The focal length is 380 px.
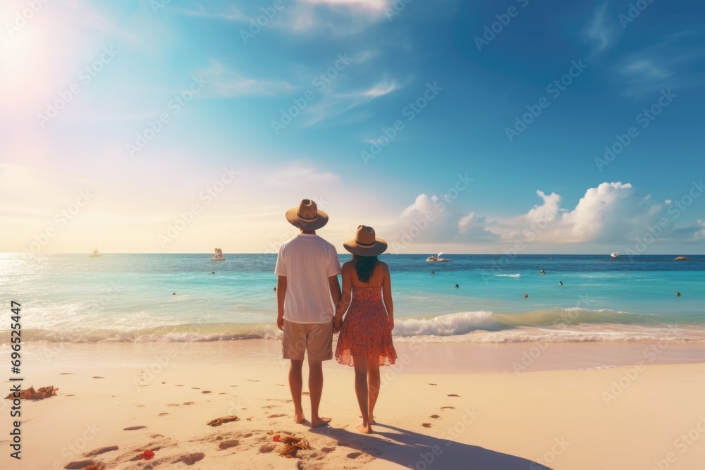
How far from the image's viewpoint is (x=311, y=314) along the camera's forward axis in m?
4.19

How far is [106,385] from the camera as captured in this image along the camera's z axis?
6.21 m

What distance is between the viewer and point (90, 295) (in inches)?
772

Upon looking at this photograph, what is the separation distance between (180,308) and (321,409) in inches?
538

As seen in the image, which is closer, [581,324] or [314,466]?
[314,466]

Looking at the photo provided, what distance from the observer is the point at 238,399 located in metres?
5.53

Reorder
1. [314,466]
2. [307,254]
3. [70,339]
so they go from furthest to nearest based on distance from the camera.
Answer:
[70,339]
[307,254]
[314,466]

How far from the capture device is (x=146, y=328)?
11.9 metres

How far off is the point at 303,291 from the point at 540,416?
3615 millimetres

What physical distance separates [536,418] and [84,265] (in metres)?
75.4

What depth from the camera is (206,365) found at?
27.3 feet

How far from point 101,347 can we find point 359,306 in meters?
9.09

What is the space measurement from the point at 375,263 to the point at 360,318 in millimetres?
646

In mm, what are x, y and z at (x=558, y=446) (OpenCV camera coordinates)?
(2235, 2292, 4078)

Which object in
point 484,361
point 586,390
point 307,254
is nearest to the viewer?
point 307,254

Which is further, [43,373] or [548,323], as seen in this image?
[548,323]

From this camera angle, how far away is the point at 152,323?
1316cm

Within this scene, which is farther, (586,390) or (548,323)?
(548,323)

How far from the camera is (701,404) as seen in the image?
5.62 m

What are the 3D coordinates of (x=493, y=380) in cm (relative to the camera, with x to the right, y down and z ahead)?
(257, 266, 687)

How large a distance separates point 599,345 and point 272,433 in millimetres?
10079

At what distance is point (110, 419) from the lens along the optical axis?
15.3 feet

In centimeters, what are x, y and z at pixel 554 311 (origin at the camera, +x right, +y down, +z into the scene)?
(881, 335, 1641)
